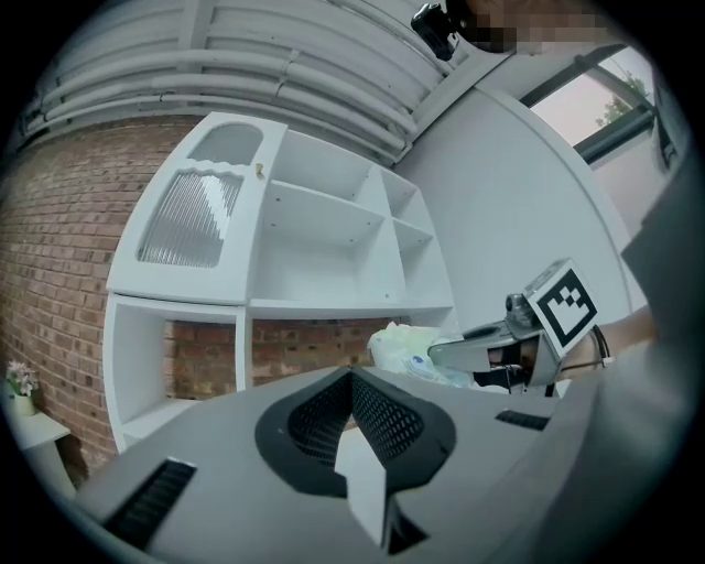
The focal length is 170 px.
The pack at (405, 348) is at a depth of 19.0 cm.
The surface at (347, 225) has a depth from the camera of 59.1 cm.
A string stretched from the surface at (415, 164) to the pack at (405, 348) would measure 158.7 cm.
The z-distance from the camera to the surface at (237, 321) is 25.7 cm.
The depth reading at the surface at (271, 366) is 51.6 cm.
